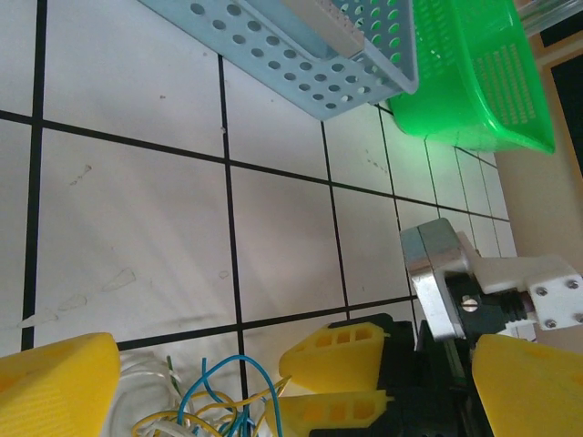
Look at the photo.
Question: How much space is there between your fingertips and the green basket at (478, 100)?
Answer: 11.9 inches from the fingertips.

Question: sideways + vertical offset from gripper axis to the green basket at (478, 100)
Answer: The alignment correction needed for the green basket at (478, 100) in the end effector's frame is 6.3 inches to the right and 1.1 inches up.

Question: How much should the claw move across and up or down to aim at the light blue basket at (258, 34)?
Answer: Correction is 0.8 inches to the left and 3.0 inches up.

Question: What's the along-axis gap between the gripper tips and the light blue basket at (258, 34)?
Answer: The light blue basket at (258, 34) is 6.9 inches ahead.

